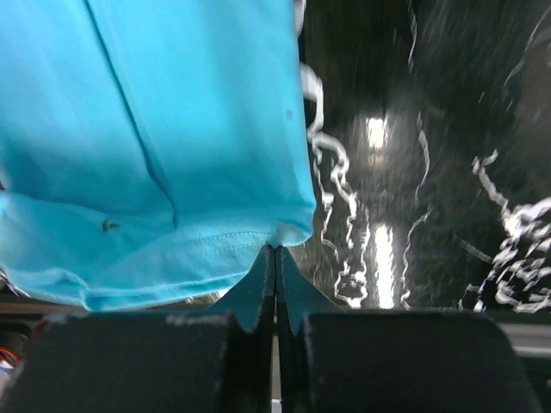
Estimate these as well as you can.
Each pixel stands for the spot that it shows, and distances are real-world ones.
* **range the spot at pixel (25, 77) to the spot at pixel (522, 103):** 25.6 centimeters
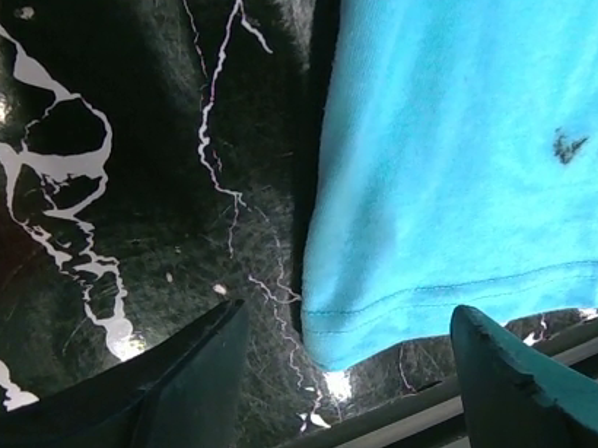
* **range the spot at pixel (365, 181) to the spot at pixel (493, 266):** 6.2 centimeters
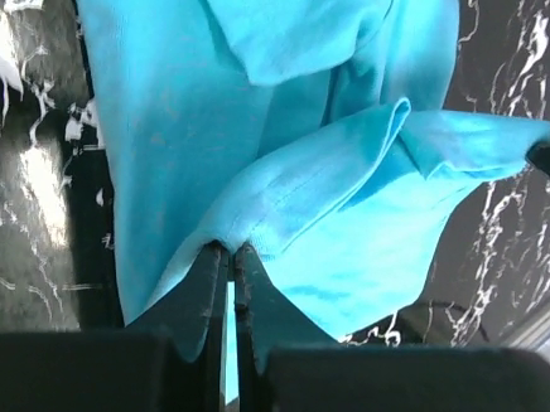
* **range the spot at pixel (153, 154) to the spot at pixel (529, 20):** 28.5 centimeters
